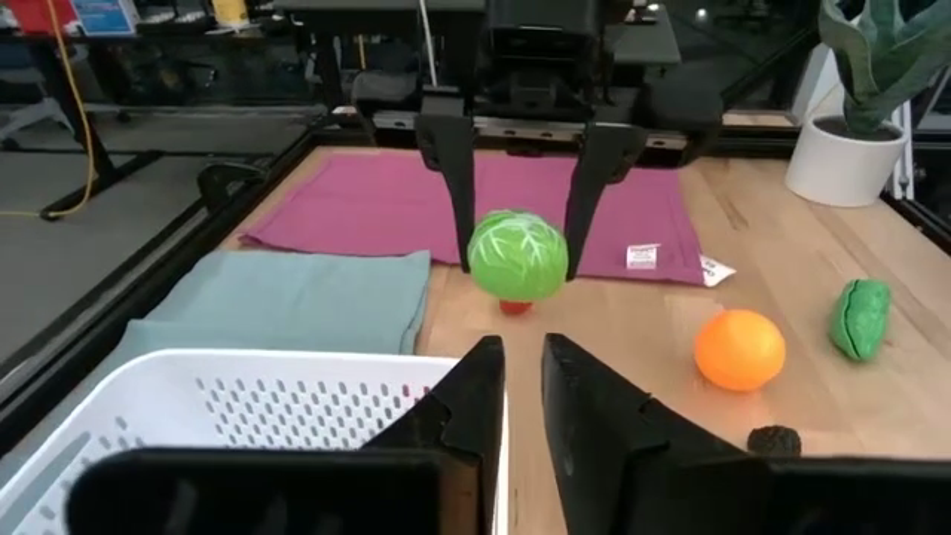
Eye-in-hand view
[INFO] axial distance tip to the green pod seen at (859, 314): 224 mm.
[INFO] finger-to-green ball seen at (516, 244) gap: 117 mm.
[INFO] the green pod seen at (859, 314) lateral position vs fingertips: 269 mm to the right.
